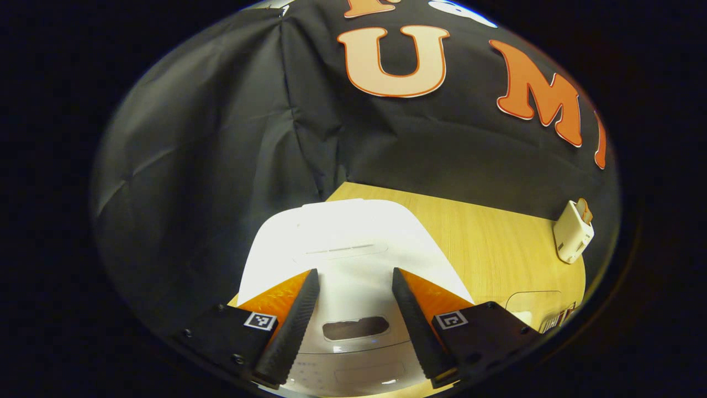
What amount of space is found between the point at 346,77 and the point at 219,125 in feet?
1.40

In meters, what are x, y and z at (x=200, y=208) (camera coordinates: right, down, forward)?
(-0.471, 0.026, 0.401)

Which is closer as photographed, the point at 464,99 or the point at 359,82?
the point at 464,99

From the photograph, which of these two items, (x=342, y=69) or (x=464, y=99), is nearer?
(x=464, y=99)

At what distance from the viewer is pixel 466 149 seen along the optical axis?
0.37m

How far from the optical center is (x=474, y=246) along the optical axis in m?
0.40

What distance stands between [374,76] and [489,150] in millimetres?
374

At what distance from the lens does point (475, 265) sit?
35.5cm

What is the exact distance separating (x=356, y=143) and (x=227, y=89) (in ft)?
1.67

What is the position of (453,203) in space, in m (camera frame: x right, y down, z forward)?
(0.331, 0.009, 0.512)

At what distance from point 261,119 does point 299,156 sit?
22.1 cm

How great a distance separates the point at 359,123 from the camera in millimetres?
502

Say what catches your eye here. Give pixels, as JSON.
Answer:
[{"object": "white rounded rice cooker", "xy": [348, 243]}]

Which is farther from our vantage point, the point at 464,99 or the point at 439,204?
the point at 439,204

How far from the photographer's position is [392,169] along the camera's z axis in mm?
546

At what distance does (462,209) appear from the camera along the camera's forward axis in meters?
0.49

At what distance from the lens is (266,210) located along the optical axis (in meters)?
0.61

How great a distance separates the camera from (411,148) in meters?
0.46
